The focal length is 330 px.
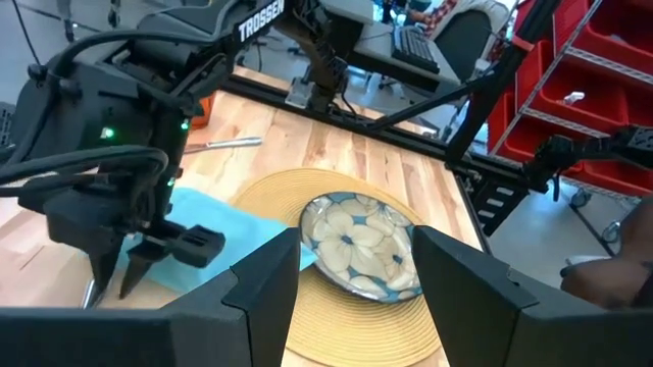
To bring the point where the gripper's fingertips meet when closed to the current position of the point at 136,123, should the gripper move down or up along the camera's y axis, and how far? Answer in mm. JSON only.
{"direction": "up", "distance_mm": 68}

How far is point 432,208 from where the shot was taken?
0.642 m

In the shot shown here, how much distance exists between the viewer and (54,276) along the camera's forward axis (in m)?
0.346

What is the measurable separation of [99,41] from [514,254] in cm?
197.8

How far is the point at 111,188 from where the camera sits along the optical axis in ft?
0.900

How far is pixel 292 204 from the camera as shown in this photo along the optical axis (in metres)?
0.535

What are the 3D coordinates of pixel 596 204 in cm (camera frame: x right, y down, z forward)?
(198.4, 13.0, 242.5)

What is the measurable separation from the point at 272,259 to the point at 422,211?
582mm

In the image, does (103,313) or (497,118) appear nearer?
(103,313)

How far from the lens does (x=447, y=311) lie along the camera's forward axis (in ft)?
0.278

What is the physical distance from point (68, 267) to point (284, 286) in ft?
1.290

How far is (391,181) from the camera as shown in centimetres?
67.3

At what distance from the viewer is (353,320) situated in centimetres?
40.8

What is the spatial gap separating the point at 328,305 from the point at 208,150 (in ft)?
1.121

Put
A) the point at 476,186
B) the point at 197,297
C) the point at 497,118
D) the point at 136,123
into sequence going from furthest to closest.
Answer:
the point at 497,118 → the point at 476,186 → the point at 136,123 → the point at 197,297

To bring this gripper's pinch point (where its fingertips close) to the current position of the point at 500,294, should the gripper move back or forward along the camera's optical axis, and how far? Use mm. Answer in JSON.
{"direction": "back", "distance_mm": 46}

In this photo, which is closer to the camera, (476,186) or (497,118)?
(476,186)

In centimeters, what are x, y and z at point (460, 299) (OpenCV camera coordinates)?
(3.1, 2.7, 7.8)

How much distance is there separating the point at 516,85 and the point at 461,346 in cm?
206.0

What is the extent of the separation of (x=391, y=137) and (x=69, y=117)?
66.3 centimetres

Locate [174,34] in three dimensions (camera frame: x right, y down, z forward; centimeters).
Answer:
(-12.4, -12.3, 26.4)

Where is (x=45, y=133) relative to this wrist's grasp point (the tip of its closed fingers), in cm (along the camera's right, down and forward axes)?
(-19.9, -5.5, 10.8)

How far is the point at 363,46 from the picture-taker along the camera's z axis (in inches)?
34.40

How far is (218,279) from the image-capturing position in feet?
0.227

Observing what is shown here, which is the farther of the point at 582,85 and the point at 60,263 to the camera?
the point at 582,85

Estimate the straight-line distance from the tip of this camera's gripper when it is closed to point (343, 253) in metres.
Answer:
0.377

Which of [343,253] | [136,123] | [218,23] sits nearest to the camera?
[136,123]
